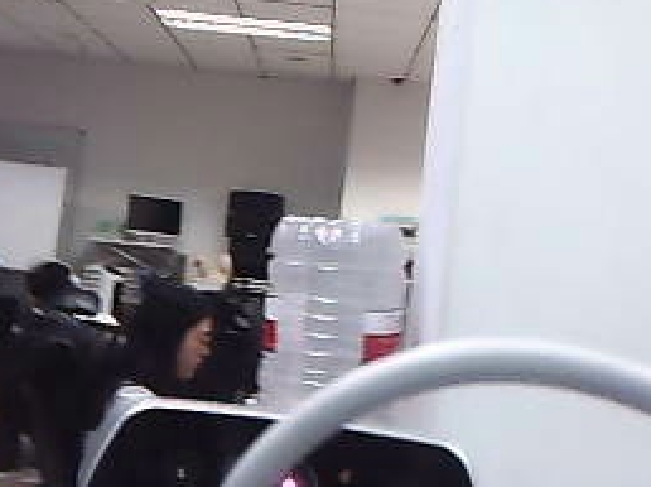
viewer distance to the spot at (541, 180):
1.7 metres
depth reading for the spot at (3, 26):
5.5 metres
deeper object, the spot at (299, 119) vs the spot at (470, 142):
the spot at (299, 119)
closer to viewer the spot at (435, 251) vs the spot at (283, 157):
the spot at (435, 251)
depth at the spot at (273, 157):
5.3 metres
range the spot at (470, 142) to the spot at (299, 119):
3.6 metres
distance from the spot at (435, 251) to the spot at (3, 26):
4.3 metres
